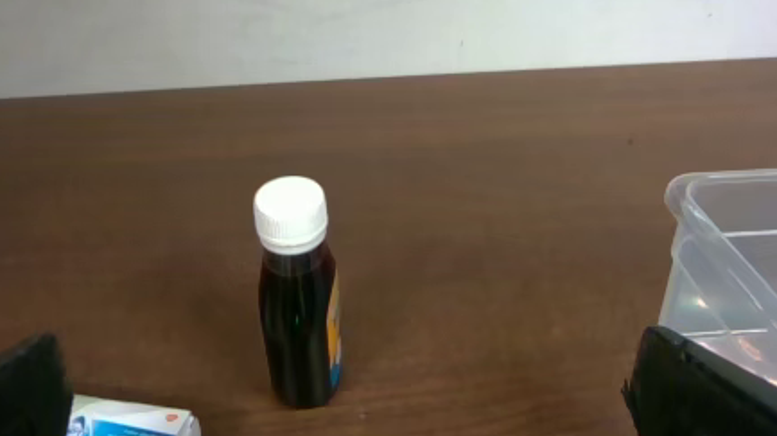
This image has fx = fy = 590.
<question>Judging by the image, how wide do you think the white cap is? No need to be exact.</question>
<answer>29 millimeters</answer>
<question>What is the distance between the camera and the white cap? No need to be exact.</question>
<answer>237 millimeters</answer>
